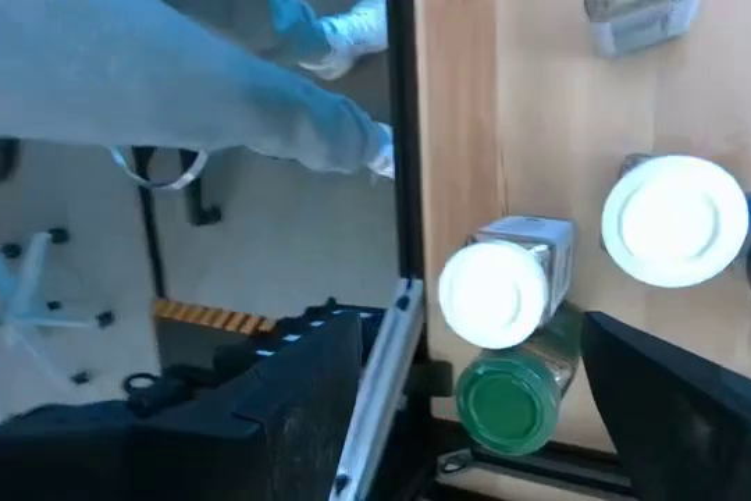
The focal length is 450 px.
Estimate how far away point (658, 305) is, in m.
0.26
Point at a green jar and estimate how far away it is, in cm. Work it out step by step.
Position in the image: (513, 383)
Opposite edges: (477, 357), (566, 390)
Apparent size = √((566 − 477)² + (390 − 357)²) = 95 px
True size ≈ 4.4 cm
Distance from the camera = focal length × true size ÷ apparent size = 450 × 4.4 ÷ 95 = 20.8 cm
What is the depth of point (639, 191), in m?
0.16
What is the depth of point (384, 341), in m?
0.32
